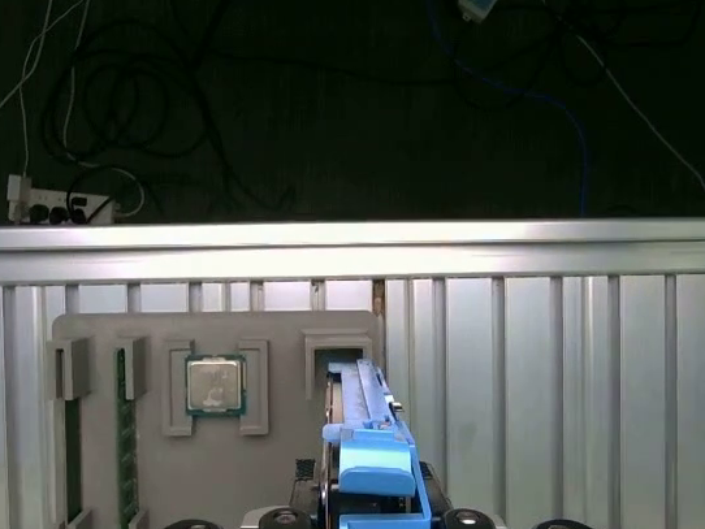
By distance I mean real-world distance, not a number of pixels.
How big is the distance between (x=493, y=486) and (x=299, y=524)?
0.907ft

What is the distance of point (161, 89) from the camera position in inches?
45.36

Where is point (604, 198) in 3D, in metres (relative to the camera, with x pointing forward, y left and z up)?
(1.221, -0.589, 0.155)

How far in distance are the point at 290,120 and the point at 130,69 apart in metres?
0.377

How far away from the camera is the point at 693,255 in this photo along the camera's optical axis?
35.3 centimetres

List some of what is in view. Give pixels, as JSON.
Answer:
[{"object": "disk", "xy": [334, 421]}]

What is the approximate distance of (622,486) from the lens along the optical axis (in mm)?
348

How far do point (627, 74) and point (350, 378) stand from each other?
4.246ft

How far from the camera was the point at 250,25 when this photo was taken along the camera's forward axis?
3.817 ft

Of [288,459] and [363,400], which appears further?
[288,459]

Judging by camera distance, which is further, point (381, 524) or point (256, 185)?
point (256, 185)

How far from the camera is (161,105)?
1.152m

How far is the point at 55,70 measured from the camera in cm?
114.2

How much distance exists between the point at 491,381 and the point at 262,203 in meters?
0.896

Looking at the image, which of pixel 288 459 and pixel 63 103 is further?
pixel 63 103

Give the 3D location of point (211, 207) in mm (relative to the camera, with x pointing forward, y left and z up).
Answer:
(1154, 318, 128)

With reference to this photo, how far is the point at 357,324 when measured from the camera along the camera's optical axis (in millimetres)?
329

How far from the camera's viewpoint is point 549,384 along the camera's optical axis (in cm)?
34.6
